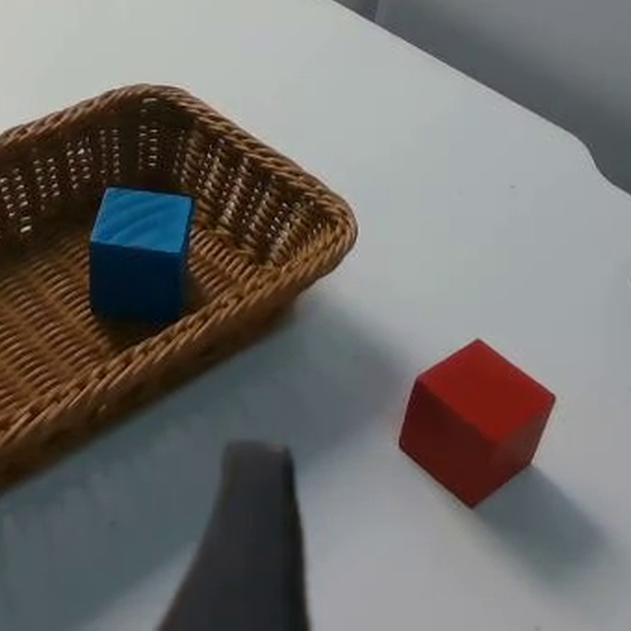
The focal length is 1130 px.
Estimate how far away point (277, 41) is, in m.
0.93
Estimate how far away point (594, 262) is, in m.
0.72
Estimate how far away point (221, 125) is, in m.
0.69
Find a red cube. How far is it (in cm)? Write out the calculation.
Location: (476, 412)
Opposite edges: (420, 375), (528, 465)
Size in pixels = sqrt((528 - 420)^2 + (465 - 375)^2) = 141 px
Actual size: about 7.3 cm
Depth = focal length * actual size / size in pixels = 1130 * 7.3 / 141 = 58.5 cm
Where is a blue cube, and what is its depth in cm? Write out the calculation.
Location: (141, 227)
Opposite edges: (133, 319), (144, 191)
Size in pixels = sqrt((144 - 133)^2 + (319 - 191)^2) = 128 px
Actual size: about 7.1 cm
Depth = focal length * actual size / size in pixels = 1130 * 7.1 / 128 = 62.7 cm
